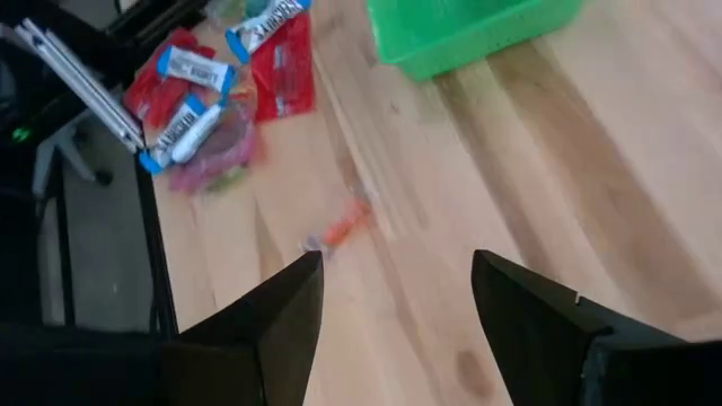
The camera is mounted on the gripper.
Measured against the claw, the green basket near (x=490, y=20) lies right.
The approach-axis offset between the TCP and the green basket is 17.4 cm.
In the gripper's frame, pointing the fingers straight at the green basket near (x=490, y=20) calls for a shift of 7.0 cm to the right and 8.4 cm up.
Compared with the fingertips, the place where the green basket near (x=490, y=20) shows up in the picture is higher.
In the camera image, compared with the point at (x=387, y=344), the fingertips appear higher.
